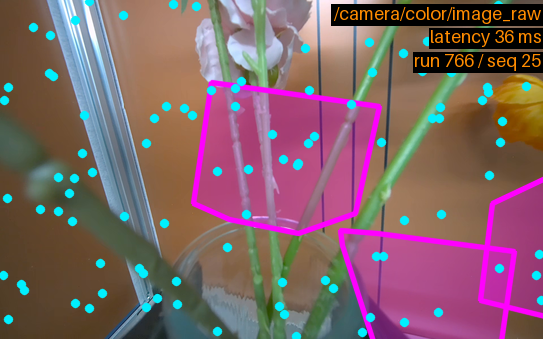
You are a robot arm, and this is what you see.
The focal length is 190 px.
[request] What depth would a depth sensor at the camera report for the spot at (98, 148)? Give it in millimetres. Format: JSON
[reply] {"estimate_mm": 312}
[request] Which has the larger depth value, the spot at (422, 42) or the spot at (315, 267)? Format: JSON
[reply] {"estimate": "spot at (422, 42)"}
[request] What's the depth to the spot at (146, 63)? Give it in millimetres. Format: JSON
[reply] {"estimate_mm": 292}
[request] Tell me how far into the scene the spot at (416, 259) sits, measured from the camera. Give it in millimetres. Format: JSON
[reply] {"estimate_mm": 242}
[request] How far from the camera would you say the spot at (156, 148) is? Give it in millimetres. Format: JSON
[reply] {"estimate_mm": 327}
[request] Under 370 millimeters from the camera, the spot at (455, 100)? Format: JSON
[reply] {"estimate": true}
